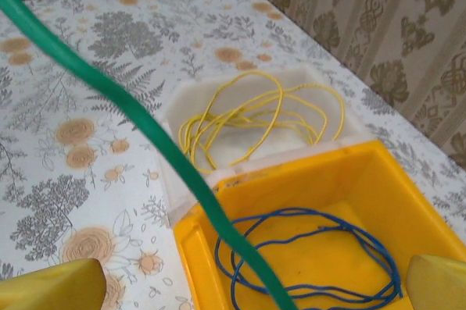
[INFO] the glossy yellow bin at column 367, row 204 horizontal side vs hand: right
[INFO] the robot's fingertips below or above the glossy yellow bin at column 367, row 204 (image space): below
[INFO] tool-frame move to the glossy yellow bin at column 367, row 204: right 10.3 cm, down 8.2 cm, forward 15.7 cm
